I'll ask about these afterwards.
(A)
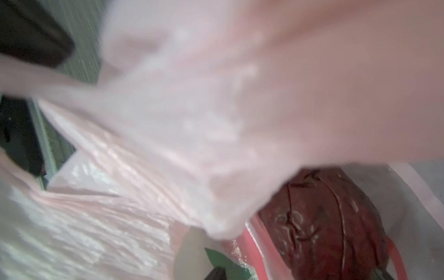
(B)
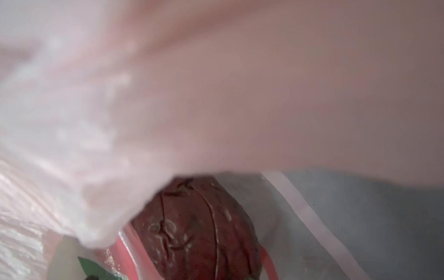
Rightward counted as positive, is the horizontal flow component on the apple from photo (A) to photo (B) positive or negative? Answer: negative
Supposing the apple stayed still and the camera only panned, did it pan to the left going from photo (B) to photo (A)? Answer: yes
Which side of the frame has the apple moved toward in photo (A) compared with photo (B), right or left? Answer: right
